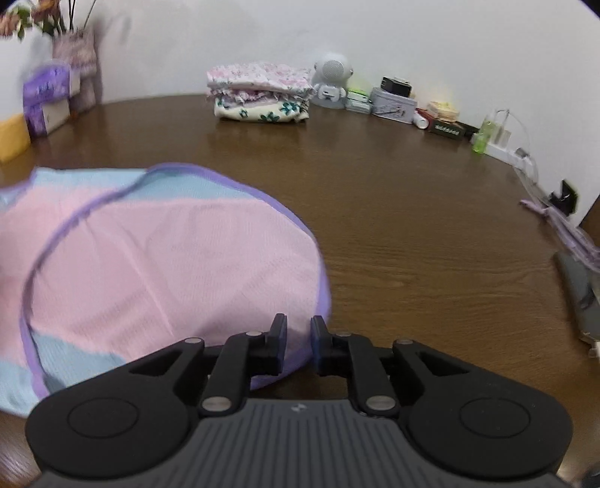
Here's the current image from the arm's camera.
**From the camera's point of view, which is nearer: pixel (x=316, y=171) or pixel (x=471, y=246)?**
Pixel (x=471, y=246) sits closer.

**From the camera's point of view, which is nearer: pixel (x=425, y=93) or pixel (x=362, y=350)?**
Pixel (x=362, y=350) sits closer.

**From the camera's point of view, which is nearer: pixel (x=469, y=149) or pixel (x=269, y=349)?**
Pixel (x=269, y=349) sits closer.

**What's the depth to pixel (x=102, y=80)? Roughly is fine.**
The camera is 53cm from pixel (x=102, y=80).

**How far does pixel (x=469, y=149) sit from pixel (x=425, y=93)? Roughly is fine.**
About 20cm, straight-line.

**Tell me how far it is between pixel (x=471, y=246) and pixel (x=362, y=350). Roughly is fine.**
The distance is about 25cm.

